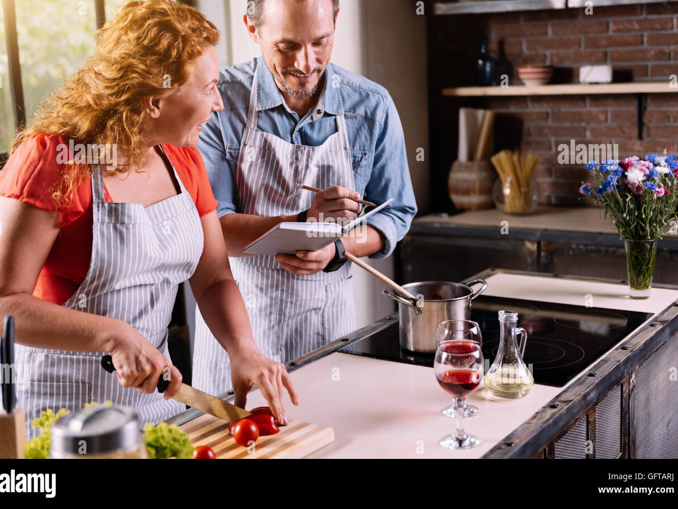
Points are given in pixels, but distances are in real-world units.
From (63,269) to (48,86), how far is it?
1.66m

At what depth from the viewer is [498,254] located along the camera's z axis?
4.04m

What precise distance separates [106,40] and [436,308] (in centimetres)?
99

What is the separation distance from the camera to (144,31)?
5.54ft

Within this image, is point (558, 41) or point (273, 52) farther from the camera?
point (558, 41)

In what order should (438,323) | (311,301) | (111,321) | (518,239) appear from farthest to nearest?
(518,239)
(311,301)
(438,323)
(111,321)

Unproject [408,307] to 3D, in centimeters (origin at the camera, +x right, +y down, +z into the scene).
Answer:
(18, 13, 201)

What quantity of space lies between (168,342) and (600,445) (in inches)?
86.6

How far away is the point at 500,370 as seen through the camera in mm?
1744

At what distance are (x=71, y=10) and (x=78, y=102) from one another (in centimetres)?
170

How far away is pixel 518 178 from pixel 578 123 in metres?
0.50

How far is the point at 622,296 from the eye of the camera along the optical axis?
101 inches

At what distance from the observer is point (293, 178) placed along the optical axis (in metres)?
2.49

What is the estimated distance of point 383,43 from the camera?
13.9 ft

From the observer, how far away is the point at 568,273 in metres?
3.88

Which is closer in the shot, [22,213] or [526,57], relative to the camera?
[22,213]

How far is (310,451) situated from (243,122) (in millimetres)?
1289

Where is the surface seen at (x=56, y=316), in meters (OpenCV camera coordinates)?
(-0.56, 0.12, 1.56)

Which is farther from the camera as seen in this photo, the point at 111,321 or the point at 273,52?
the point at 273,52

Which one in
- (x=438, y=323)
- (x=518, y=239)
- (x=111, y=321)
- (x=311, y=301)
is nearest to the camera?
(x=111, y=321)

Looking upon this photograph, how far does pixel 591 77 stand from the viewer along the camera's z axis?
410 cm

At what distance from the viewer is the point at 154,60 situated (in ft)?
5.52

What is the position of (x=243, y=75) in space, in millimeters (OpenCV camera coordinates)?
(-304, -570, 2513)
